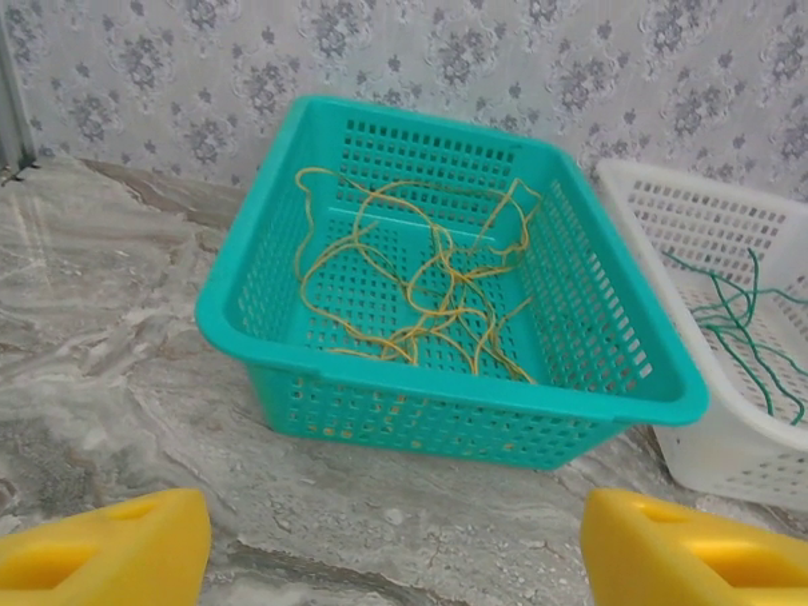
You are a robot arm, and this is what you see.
1. What horizontal direction, left or right, takes the teal basket near column 596, row 339 to the white basket near column 747, row 454 in this picture?
a) right b) left
a
2. Is a 40 centimetres forward movement of the gripper going to overshoot the teal basket near column 596, row 339 with the fingertips?
a) Yes b) No
a
3. Ignoring left and right, is the white basket near column 747, row 454 up or down from the teal basket near column 596, row 339 in the picture?
a) up b) down
b
